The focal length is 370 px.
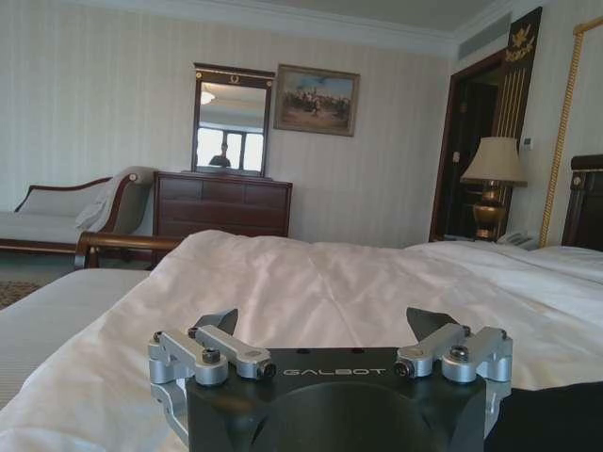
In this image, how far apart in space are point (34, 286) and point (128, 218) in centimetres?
82.4

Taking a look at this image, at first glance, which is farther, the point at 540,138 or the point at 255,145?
the point at 255,145

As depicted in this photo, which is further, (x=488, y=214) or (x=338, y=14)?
(x=338, y=14)

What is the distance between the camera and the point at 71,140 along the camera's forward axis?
3.415 m

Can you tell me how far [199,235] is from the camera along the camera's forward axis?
154.6 centimetres

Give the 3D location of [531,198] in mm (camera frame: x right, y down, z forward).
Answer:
(1587, -227, 2567)

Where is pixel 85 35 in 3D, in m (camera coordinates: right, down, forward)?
(-1.958, -1.758, 3.309)

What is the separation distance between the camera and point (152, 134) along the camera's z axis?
3506 mm

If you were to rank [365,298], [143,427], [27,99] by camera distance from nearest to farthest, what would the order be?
[143,427] < [365,298] < [27,99]

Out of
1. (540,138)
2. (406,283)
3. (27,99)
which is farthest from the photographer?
(27,99)

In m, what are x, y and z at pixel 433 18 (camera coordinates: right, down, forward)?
(1.205, -1.965, 3.409)

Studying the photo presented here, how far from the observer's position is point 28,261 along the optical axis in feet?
10.332

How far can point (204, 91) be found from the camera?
3478mm

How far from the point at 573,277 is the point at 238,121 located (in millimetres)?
3094

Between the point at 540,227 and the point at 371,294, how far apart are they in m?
2.040

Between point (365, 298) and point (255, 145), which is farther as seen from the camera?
point (255, 145)

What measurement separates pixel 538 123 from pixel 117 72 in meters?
3.515

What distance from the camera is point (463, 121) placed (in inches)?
146.84

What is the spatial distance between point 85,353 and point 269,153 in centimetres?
333.1

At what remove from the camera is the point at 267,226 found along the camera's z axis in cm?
327.6

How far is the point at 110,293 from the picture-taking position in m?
1.316

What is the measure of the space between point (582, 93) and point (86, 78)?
3877 millimetres

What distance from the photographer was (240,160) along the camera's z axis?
3629 millimetres
